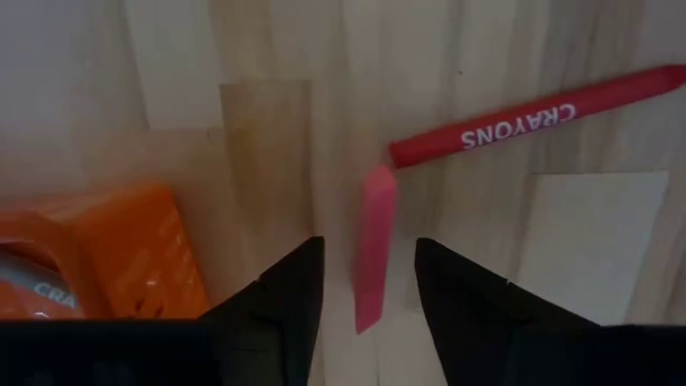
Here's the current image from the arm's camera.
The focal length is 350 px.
> Slicing the image top to bottom at a point between the pink eraser and the red crayon, would the red crayon be in the left or right half? Return JSON.
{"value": "right"}
> Suppose two grippers wait at opposite side edges of the image. Which one, left or right, has the longer reach to the red crayon? Return JSON.
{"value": "left"}
> If a horizontal line swept up the image from its bottom edge, which would it touch first, the pink eraser or the red crayon? Return JSON.
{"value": "the pink eraser"}
> A horizontal line sweeps up the photo from the bottom edge. Which of the pink eraser or the red crayon does it touch first? Return JSON.
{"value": "the pink eraser"}
> Scanning the photo from its right edge to its left, does the centre come before or after the orange bin at pixel (102,252)? Return JSON.
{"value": "before"}
